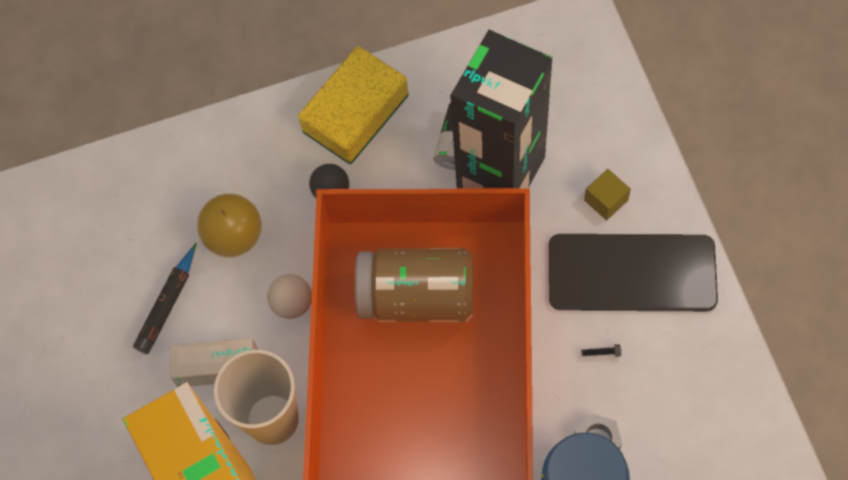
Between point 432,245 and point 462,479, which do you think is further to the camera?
point 432,245

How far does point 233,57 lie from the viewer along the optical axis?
2181mm

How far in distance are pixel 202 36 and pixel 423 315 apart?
40.22 inches

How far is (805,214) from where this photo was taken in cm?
204.1

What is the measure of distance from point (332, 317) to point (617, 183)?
0.996 ft

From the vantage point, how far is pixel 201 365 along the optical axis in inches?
52.07

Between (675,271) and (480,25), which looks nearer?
(675,271)

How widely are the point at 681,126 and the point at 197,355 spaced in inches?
39.90

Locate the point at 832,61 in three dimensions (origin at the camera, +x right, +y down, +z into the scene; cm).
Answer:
(61.2, -26.7, 212.8)

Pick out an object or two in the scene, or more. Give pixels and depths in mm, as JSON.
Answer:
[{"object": "jar", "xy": [414, 285], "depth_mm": 1302}, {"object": "bolt", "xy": [602, 351], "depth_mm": 1333}]

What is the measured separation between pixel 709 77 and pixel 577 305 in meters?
0.880

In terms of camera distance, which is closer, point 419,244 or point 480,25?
point 419,244

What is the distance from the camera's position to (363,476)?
1.307 meters

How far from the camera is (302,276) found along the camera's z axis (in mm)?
1386

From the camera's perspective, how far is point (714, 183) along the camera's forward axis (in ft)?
6.775

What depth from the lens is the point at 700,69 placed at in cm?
213.4

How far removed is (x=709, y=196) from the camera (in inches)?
81.02

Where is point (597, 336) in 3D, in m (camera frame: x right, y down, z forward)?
(0.165, 0.092, 1.349)
